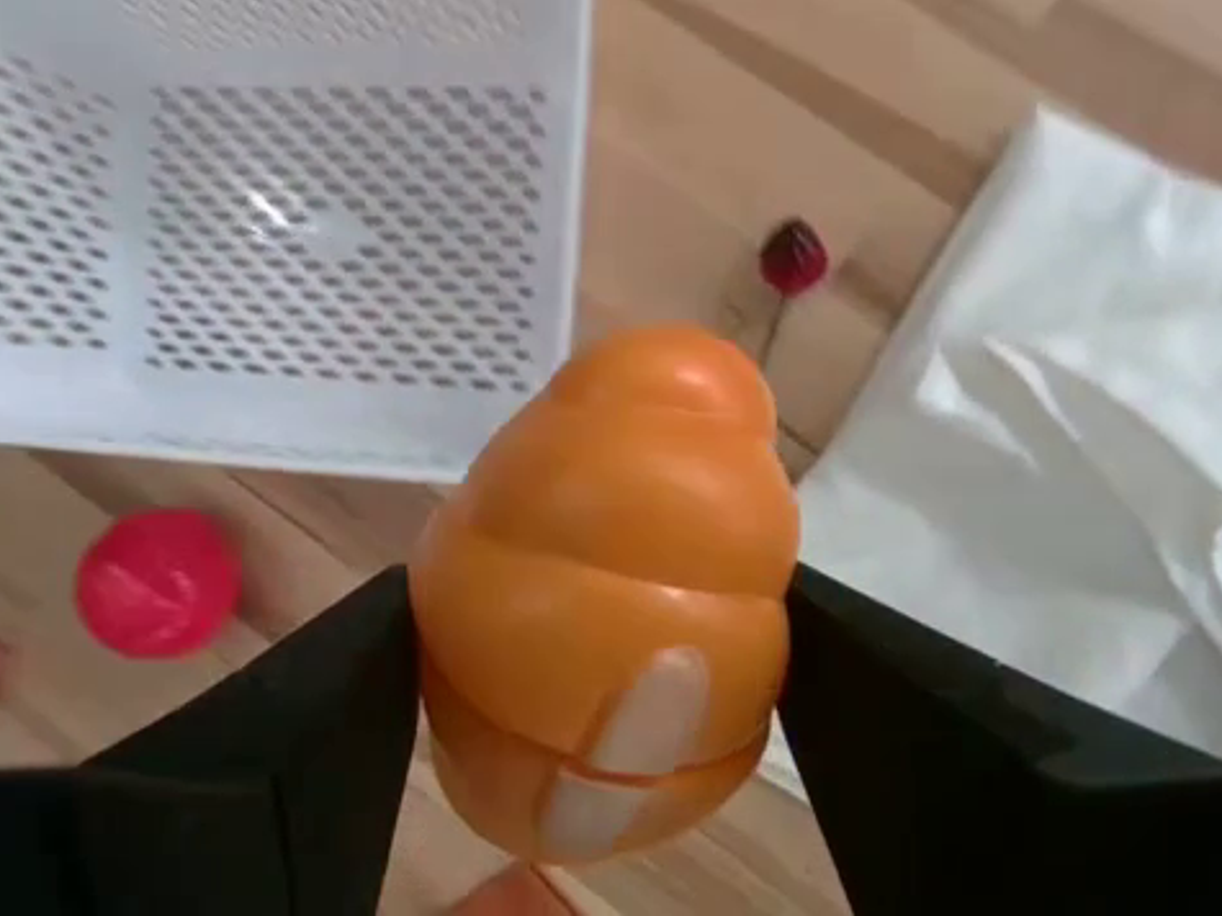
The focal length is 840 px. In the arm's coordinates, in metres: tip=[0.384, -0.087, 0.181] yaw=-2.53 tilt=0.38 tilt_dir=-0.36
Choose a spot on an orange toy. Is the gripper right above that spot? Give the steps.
Orange toy: at (608, 623)
Where the gripper would land: (606, 595)
Offset right in the image ≈ 0.004 m
Offset up in the image ≈ 0.004 m
Image right, in the arm's axes = (cos(yaw), sin(yaw)) = (cos(-2.53), sin(-2.53)) = (-0.819, -0.574)
Image up, in the arm's axes = (-sin(yaw), cos(yaw)) = (0.574, -0.819)
Move = offset right × image right + offset up × image up = 0.004 × (-0.819, -0.574) + 0.004 × (0.574, -0.819) = (-0.001, -0.006) m
New position = tip + move = (0.384, -0.087) + (-0.001, -0.006) = (0.383, -0.093) m
Length of the move = √((-0.001)² + (-0.006)²) = 0.006 m
Lined up (within 0.02 m)? 0.006 < 0.02, so yes
